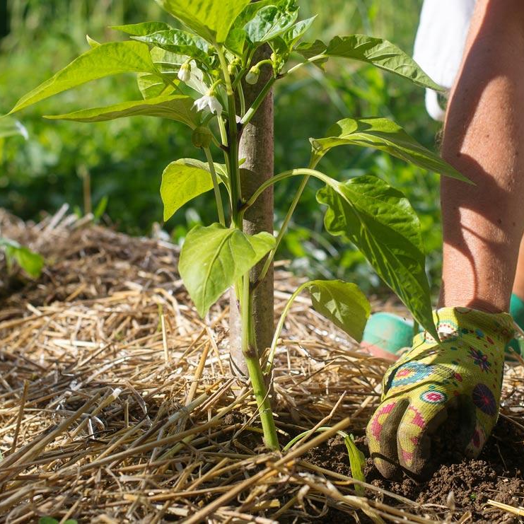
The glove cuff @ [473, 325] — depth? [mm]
1013mm
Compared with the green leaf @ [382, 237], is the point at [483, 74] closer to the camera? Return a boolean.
false
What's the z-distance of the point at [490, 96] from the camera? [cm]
109.0cm
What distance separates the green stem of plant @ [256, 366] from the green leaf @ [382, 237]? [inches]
5.5in
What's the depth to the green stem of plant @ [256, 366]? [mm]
940mm
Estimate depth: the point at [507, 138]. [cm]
108.2cm
